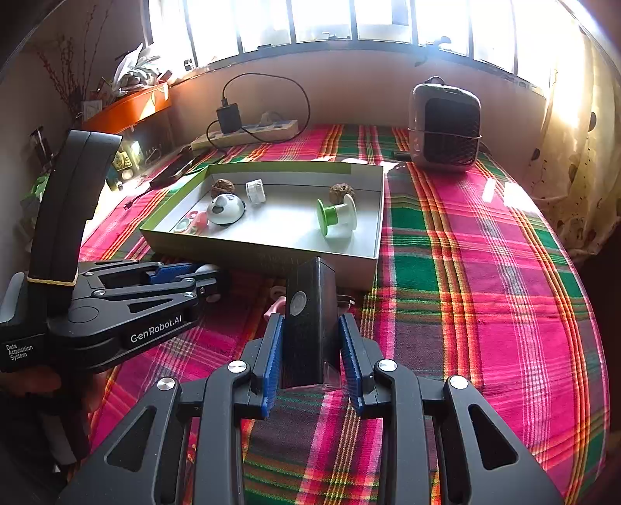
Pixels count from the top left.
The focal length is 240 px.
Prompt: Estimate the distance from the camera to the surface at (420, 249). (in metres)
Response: About 0.201 m.

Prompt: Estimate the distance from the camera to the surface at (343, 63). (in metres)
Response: About 0.396 m.

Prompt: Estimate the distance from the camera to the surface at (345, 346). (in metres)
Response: About 0.095 m.

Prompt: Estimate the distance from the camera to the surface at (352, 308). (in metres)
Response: About 0.169 m.

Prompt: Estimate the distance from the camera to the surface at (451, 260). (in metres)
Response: About 0.188 m.

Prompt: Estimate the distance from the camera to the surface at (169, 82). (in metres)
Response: About 0.438 m.

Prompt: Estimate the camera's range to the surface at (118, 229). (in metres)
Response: Looks like 0.296 m.

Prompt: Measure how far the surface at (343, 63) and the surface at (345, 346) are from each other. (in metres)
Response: Just about 0.567 m.

